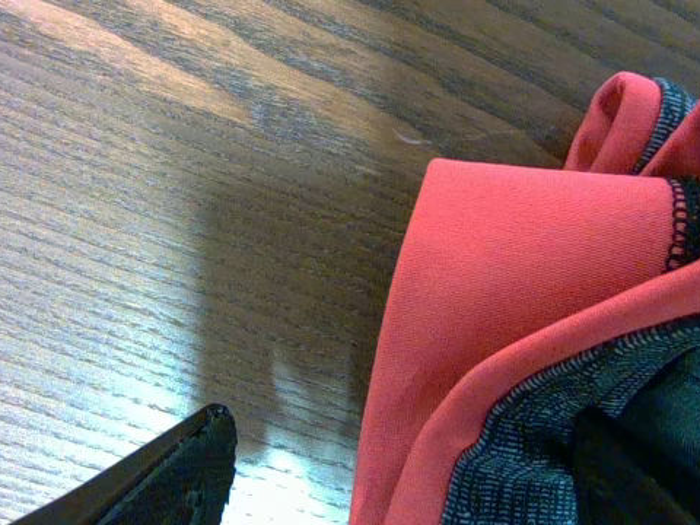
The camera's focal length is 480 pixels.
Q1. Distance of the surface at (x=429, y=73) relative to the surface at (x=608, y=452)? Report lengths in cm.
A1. 8.9cm

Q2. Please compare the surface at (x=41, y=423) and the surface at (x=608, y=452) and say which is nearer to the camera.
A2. The surface at (x=608, y=452) sits closer.

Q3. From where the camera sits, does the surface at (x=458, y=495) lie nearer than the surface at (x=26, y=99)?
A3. Yes.

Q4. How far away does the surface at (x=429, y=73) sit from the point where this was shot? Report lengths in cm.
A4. It's roughly 11.2cm from the lens.

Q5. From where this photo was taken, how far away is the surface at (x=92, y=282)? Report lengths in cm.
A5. Estimated at 11.6cm.

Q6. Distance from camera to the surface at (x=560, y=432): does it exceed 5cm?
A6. Yes.

